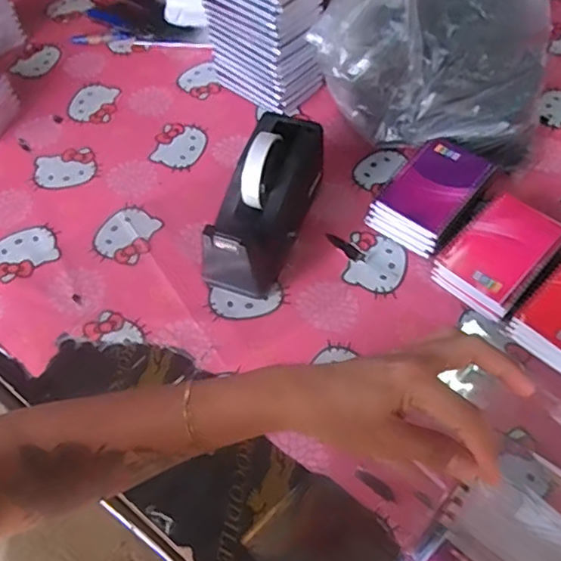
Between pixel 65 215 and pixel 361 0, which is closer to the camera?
pixel 361 0

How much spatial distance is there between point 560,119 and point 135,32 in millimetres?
670

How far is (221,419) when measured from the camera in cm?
38.2

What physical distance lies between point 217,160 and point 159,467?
0.50 metres

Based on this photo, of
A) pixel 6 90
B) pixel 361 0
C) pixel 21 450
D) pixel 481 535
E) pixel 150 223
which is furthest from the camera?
pixel 6 90

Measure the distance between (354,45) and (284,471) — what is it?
1.542 feet

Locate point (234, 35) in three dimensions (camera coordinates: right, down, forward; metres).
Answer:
(-0.063, -0.333, 0.806)

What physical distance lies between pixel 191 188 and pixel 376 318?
0.30m

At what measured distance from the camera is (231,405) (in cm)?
38.2

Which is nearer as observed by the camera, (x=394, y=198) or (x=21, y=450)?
(x=21, y=450)

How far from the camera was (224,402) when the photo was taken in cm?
38.4

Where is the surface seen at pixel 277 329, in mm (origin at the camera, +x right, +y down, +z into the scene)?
(-4, 53, 648)

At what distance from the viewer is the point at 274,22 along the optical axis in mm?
731

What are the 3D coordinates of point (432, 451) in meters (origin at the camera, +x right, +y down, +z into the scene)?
(0.092, 0.104, 0.361)

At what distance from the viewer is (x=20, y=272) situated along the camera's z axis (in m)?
0.71

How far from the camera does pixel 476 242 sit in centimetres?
63.9

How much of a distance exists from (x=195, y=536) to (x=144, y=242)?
35.2 cm

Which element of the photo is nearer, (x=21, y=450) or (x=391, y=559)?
(x=21, y=450)

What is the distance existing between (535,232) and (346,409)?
0.40 m

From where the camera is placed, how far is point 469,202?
0.70 m

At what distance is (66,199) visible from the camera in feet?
2.55

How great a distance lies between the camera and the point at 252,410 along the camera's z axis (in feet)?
1.24

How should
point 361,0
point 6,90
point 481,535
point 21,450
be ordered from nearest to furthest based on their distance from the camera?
point 21,450 → point 481,535 → point 361,0 → point 6,90
